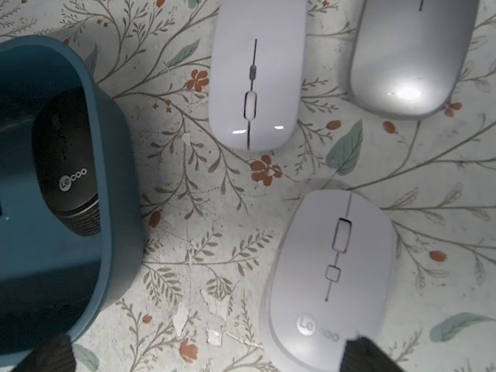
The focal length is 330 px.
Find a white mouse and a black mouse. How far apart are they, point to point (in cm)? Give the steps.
White mouse: at (256, 76), depth ≈ 20.2 cm
Black mouse: at (62, 145), depth ≈ 21.4 cm
Offset across the image ≈ 12.9 cm
Depth offset = 21.4 - 20.2 = 1.2 cm
Straight-line distance = sqrt(offset across the image^2 + depth offset^2) = sqrt(12.9^2 + 1.2^2) = 13.0 cm
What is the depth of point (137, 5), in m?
0.26
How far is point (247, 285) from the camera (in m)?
0.21
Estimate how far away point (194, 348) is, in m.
0.21
